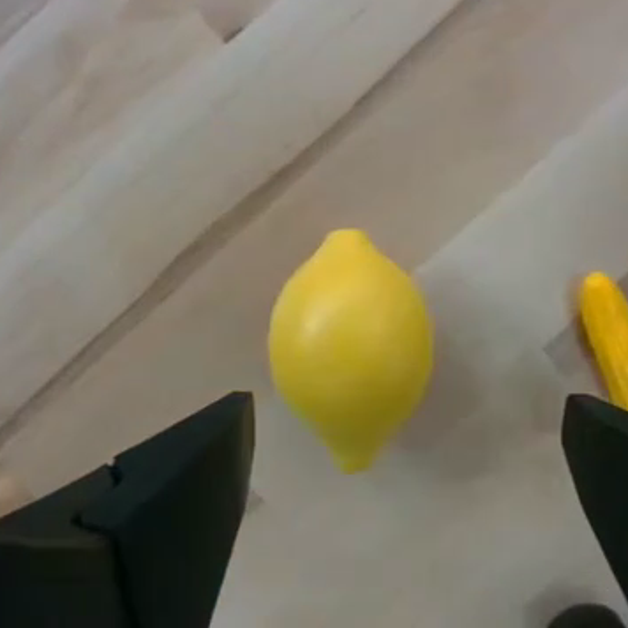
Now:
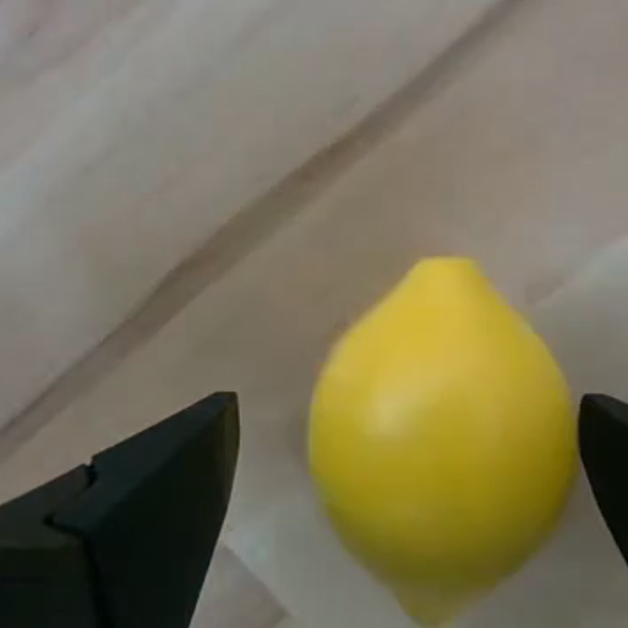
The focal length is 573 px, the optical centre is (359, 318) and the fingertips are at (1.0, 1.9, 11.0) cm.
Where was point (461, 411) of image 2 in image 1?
[361, 320]
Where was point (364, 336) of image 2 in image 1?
[303, 285]
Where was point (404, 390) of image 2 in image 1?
[328, 311]
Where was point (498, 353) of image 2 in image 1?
[383, 287]
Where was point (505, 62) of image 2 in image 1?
[387, 116]
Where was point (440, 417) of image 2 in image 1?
[349, 324]
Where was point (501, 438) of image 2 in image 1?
[386, 335]
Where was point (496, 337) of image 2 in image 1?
[379, 276]
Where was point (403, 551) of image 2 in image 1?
[331, 416]
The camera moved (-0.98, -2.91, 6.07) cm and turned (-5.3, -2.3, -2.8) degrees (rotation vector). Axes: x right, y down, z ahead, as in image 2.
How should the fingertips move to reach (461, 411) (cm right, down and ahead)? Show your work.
Match in image 1: (361, 320)
Lens distortion: small
Without the rotation = (361, 320) rotated by (5.3, 2.3, 2.8) degrees = (385, 268)
Shift in y = 268 - 411 = -143 px
Pixels from centre = 268 - 318 = -50 px
Depth = (focal length * move down - pixels from centre * move ahead) / shift = (573 * (-2.91) - (-50) * 6.07) / (-143) = (-1667.43 - (-303.5)) / (-143) = -1363.93 / (-143) = 9.5 cm
Right of the camera = (x - centre x) * depth / focal length = (461 - 359) * 9.5 / 573 = 1.7 cm
Down from the camera = (y - centre y) * depth / focal length = (411 - 318) * 9.5 / 573 = 1.5 cm
Offset = (right, down, depth) - fingertips = (1.7, 1.5, 9.5) - (1.0, 1.9, 11.0) = (0.7, -0.4, -1.5) cm
Is that point where the fingertips would close? yes
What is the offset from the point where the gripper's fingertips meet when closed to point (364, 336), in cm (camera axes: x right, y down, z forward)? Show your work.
Match in image 1: (303, 285)
Lens distortion: small
Without the rotation = (303, 285) rotated by (5.3, 2.3, 2.8) degrees = (329, 229)
Shift in y = 229 - 336 = -107 px
Pixels from centre = 229 - 318 = -89 px
Depth = (focal length * move down - pixels from centre * move ahead) / shift = (573 * (-2.91) - (-89) * 6.07) / (-107) = (-1667.43 - (-540.23)) / (-107) = -1127.2 / (-107) = 10.5 cm
Right of the camera = (x - centre x) * depth / focal length = (364 - 359) * 10.5 / 573 = 0.1 cm
Down from the camera = (y - centre y) * depth / focal length = (336 - 318) * 10.5 / 573 = 0.3 cm
Offset = (right, down, depth) - fingertips = (0.1, 0.3, 10.5) - (1.0, 1.9, 11.0) = (-0.9, -1.6, -0.5) cm
Is that point where the fingertips would close? maybe
